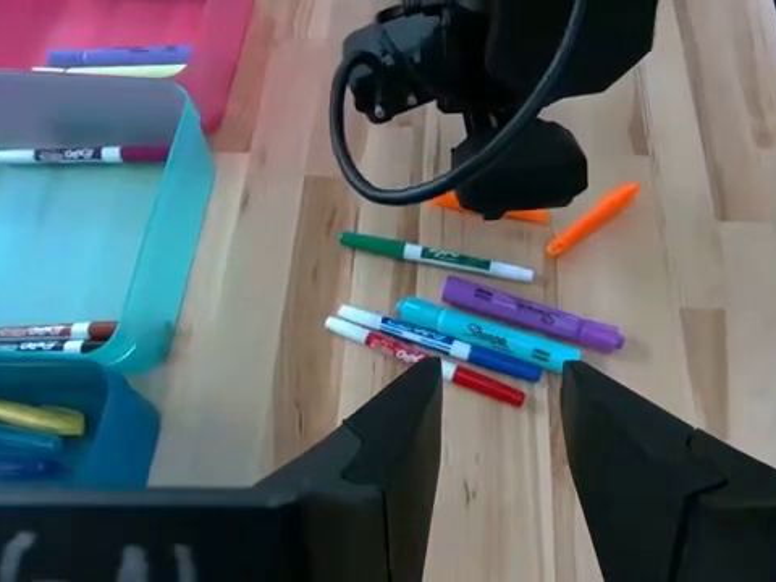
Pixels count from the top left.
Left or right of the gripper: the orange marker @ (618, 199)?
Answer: Right
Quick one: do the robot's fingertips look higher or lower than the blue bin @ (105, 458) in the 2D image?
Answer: Higher
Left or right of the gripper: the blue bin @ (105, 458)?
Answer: Left
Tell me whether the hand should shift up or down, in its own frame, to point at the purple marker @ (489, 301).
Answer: Down
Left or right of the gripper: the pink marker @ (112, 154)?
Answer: Left
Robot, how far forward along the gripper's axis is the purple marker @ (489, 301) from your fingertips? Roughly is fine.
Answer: 22 centimetres
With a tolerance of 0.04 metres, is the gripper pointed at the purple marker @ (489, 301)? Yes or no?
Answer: No
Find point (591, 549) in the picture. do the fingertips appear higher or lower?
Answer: Higher
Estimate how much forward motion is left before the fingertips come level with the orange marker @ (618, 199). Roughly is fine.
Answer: 29 centimetres
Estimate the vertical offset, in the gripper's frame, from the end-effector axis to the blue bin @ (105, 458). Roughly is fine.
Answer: Down: 11 centimetres
